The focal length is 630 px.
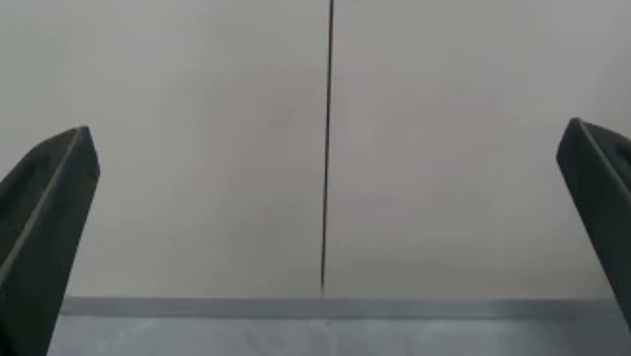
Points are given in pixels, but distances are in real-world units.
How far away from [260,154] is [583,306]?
1.868ft

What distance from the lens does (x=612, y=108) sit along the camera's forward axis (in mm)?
600

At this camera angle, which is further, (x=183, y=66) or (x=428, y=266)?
(x=428, y=266)

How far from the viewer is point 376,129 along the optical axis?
61.3cm

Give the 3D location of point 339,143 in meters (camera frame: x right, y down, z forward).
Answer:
(0.023, -0.035, 0.624)

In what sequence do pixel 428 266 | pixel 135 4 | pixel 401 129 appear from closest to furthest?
pixel 135 4, pixel 401 129, pixel 428 266

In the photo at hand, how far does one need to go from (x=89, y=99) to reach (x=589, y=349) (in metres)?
0.750

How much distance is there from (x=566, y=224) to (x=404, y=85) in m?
0.277

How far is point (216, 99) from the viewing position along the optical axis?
0.583m

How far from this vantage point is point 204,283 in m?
0.784

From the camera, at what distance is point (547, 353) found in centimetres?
90.0

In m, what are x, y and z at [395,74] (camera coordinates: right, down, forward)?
(0.071, -0.094, 0.567)

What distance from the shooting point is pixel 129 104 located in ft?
1.926

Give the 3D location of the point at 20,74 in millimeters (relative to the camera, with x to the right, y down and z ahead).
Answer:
(-272, -96, 561)

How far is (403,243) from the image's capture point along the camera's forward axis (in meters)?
0.734

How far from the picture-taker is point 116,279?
2.551 feet

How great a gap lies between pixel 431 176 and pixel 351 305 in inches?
13.15

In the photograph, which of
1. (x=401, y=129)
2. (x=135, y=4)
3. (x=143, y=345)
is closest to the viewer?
(x=135, y=4)

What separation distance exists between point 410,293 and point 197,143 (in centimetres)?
35.2

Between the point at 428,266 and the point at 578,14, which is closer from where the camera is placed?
the point at 578,14

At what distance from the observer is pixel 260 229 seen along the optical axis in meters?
0.714

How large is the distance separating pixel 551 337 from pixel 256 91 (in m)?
0.605
